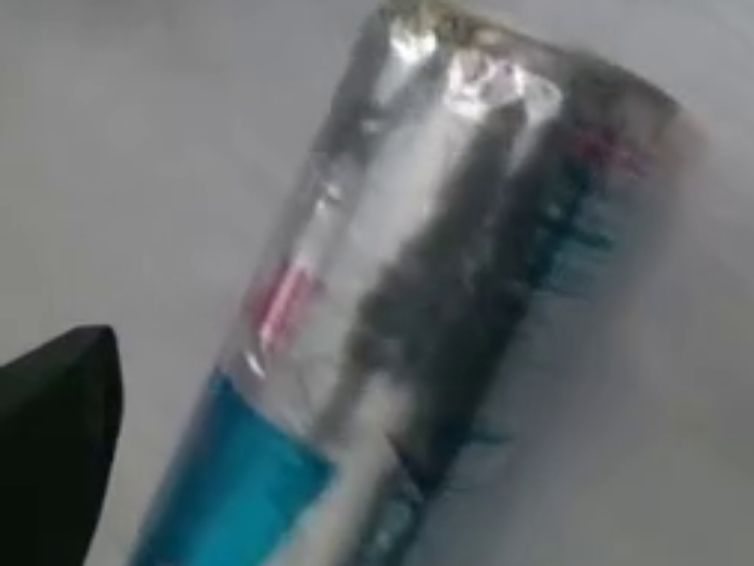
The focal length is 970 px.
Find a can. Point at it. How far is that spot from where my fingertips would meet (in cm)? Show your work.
Where the fingertips would meet: at (468, 374), depth ~ 10.9 cm
Can: at (484, 177), depth ~ 14.2 cm
Ahead = object depth - fingertip depth = 14.2 - 10.9 = 3.3 cm
Right of the fingertips ~ 0.5 cm
Down from the fingertips ~ -2.3 cm
Straight-line distance = sqrt(ahead**2 + right**2 + down**2) = sqrt(3.3**2 + 0.5**2 + (-2.3)**2) = 4.1 cm
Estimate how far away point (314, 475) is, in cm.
14.7
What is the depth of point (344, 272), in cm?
14.5
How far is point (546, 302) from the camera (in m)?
0.146
